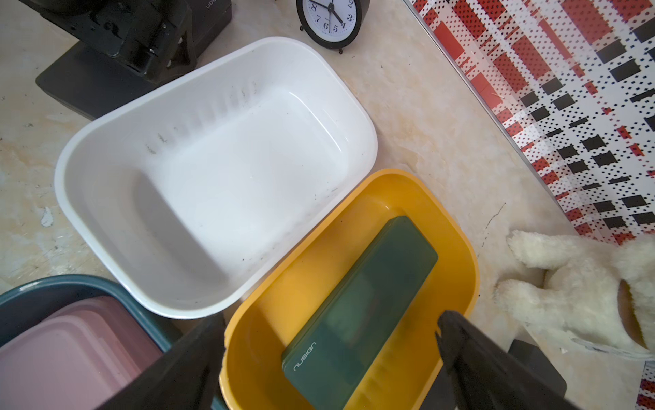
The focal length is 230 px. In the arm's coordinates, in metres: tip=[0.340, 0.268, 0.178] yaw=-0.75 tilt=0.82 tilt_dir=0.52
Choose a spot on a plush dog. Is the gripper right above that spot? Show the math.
Plush dog: at (594, 301)
Going straight down, the gripper lands at: (283, 301)
Offset right in the picture ≈ 0.326 m
Offset up in the picture ≈ 0.002 m
Picture right, in the arm's axes = (cos(yaw), sin(yaw)) = (cos(-0.75), sin(-0.75)) = (0.732, -0.682)
Picture up, in the arm's axes = (-sin(yaw), cos(yaw)) = (0.682, 0.732)
Move = offset right × picture right + offset up × picture up = 0.326 × (0.732, -0.682) + 0.002 × (0.682, 0.732) = (0.240, -0.221) m
New position = tip + move = (0.340, 0.268) + (0.240, -0.221) = (0.580, 0.047) m
Length of the move = √(0.240² + (-0.221)²) = 0.326 m
Lined up (within 0.02 m)? 0.326 ≥ 0.02, so no
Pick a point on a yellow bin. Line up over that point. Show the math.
Yellow bin: at (269, 319)
Going straight down, the gripper lands at: (283, 301)
Offset right in the picture ≈ -0.013 m
Offset up in the picture ≈ -0.016 m
Picture right, in the arm's axes = (cos(yaw), sin(yaw)) = (cos(-0.75), sin(-0.75)) = (0.732, -0.682)
Picture up, in the arm's axes = (-sin(yaw), cos(yaw)) = (0.682, 0.732)
Move = offset right × picture right + offset up × picture up = -0.013 × (0.732, -0.682) + (-0.016) × (0.682, 0.732) = (-0.020, -0.003) m
New position = tip + move = (0.340, 0.268) + (-0.020, -0.003) = (0.320, 0.265) m
Length of the move = √((-0.020)² + (-0.003)²) = 0.02022 m
Lined up already (within 0.02 m)? 0.02022 ≥ 0.02, so no
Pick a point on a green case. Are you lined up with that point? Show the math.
Green case: at (328, 356)
Going straight down, the gripper lands at: (283, 301)
Offset right in the picture ≈ 0.042 m
Offset up in the picture ≈ -0.044 m
Picture right, in the arm's axes = (cos(yaw), sin(yaw)) = (cos(-0.75), sin(-0.75)) = (0.732, -0.682)
Picture up, in the arm's axes = (-sin(yaw), cos(yaw)) = (0.682, 0.732)
Move = offset right × picture right + offset up × picture up = 0.042 × (0.732, -0.682) + (-0.044) × (0.682, 0.732) = (0.001, -0.061) m
New position = tip + move = (0.340, 0.268) + (0.001, -0.061) = (0.341, 0.207) m
Length of the move = √(0.001² + (-0.061)²) = 0.061 m
Lined up (within 0.02 m)? 0.061 ≥ 0.02, so no
